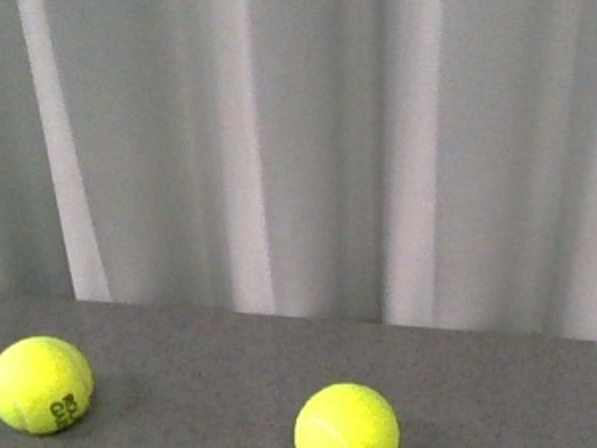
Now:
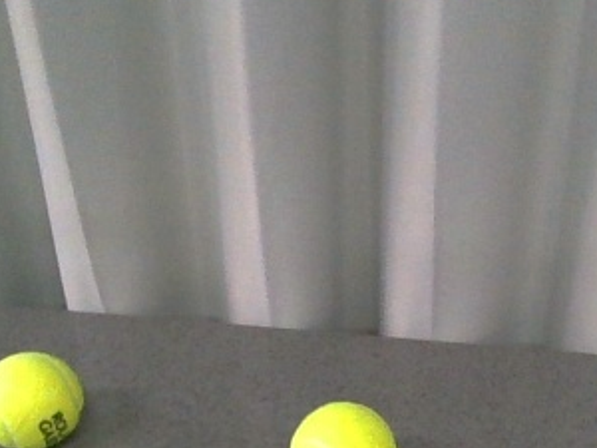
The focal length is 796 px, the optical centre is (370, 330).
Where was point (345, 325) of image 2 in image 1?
[347, 313]
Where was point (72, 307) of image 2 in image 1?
[80, 296]
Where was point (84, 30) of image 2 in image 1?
[93, 24]
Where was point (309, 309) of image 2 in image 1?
[312, 298]
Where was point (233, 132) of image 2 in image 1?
[239, 123]
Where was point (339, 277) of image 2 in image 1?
[342, 267]
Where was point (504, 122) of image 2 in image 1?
[503, 113]
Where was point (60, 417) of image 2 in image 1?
[71, 399]
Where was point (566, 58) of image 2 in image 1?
[563, 50]
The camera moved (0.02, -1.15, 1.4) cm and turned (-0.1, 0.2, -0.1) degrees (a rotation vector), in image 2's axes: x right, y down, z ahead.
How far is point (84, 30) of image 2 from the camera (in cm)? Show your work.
Same point in image 1: (93, 24)
Lens distortion: small
Corrected for the turn = (93, 24) rotated by (0.1, -0.2, 0.1) degrees = (90, 22)
Shift in y = 22 − 30 = -8 px, too small to triangulate
Depth ≈ 59.5 cm
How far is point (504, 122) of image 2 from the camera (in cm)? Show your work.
Same point in image 1: (503, 113)
Lens distortion: small
Corrected for the turn = (503, 113) rotated by (0.1, -0.2, 0.1) degrees = (501, 112)
Shift in y = 112 − 122 = -10 px
Pixels from centre = 112 − 330 = -218 px
Depth = (focal length × move down − pixels from centre × move ahead) / shift = (796 × (-1.15) − (-218) × 1.4) / (-10) = (-915.4 − (-305.2)) / (-10) = -610.2 / (-10) = 61.0 cm
